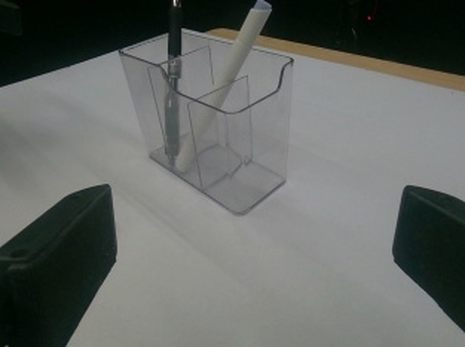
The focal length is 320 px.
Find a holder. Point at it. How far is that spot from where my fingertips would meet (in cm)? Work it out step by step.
Where the fingertips would meet: pixel (243, 196), depth ≈ 11.2 cm
Holder: pixel (236, 141), depth ≈ 20.2 cm
Forward = object depth − fingertip depth = 20.2 − 11.2 = 9.0 cm
Right of the fingertips ≈ 0.3 cm
Down from the fingertips ≈ -2.9 cm
Total distance = √(forward² + right² + down²) = √(9.0² + 0.3² + (-2.9)²) = 9.5 cm
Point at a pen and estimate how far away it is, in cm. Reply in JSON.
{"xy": [171, 104], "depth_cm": 23.1}
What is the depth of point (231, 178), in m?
0.221
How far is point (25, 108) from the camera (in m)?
0.424
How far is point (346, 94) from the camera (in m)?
0.384
